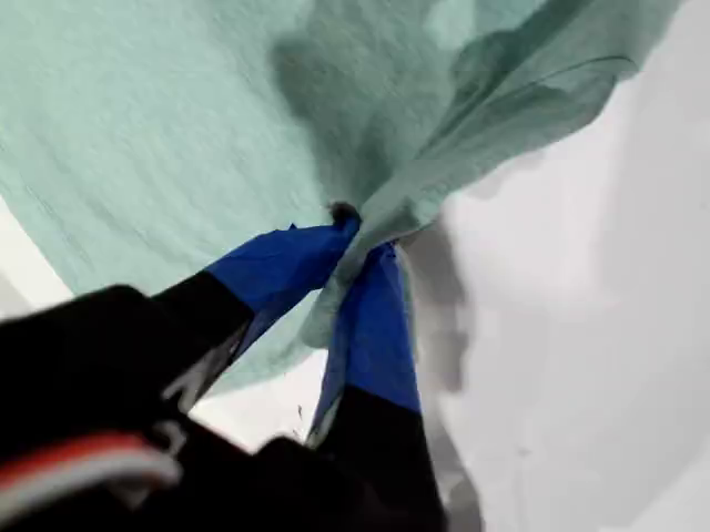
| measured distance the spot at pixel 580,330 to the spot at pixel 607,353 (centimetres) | 1.6 |
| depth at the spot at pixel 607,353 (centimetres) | 24.7 |
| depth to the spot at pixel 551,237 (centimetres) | 23.0 |
